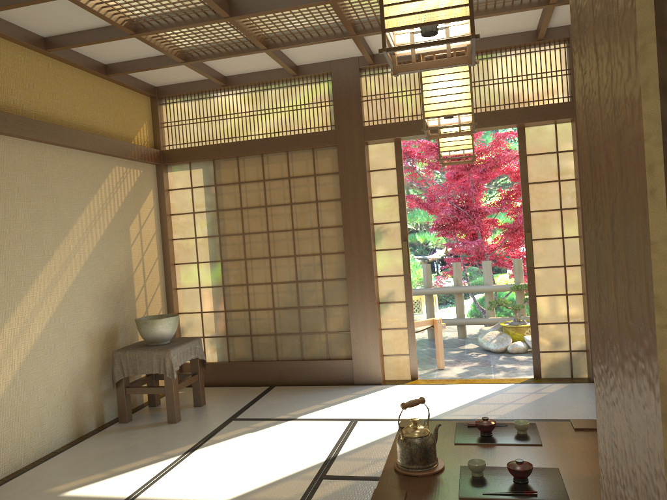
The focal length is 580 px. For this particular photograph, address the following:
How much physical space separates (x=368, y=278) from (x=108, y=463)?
2599mm

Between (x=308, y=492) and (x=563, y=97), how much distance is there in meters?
3.79

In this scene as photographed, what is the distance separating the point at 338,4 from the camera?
3824mm

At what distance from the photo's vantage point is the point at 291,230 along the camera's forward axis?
5525mm

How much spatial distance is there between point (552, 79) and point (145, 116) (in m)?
3.77

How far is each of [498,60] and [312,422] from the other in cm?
342

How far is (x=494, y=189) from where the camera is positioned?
11.2 metres

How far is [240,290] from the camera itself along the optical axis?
568cm

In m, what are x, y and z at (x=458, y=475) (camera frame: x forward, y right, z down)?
(2.41, 0.52, 0.94)

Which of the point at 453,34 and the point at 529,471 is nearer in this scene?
the point at 453,34

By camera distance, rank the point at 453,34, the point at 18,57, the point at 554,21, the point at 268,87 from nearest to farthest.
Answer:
the point at 453,34
the point at 18,57
the point at 554,21
the point at 268,87

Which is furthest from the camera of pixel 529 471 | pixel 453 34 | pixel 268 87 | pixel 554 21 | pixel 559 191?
pixel 268 87

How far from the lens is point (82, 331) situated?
4.53 m

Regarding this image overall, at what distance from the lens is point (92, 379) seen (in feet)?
15.1

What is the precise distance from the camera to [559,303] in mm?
5089

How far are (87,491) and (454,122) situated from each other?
2905mm

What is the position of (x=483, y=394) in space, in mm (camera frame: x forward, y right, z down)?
(4714, 1225, 1183)

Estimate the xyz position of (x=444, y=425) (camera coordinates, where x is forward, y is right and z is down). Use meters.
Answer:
(3.04, 0.58, 0.92)

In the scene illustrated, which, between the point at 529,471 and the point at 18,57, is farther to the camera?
the point at 18,57

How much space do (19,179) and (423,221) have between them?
8.35 metres

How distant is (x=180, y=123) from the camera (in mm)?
5763

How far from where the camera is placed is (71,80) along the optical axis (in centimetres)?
460

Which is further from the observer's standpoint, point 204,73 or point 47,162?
point 204,73
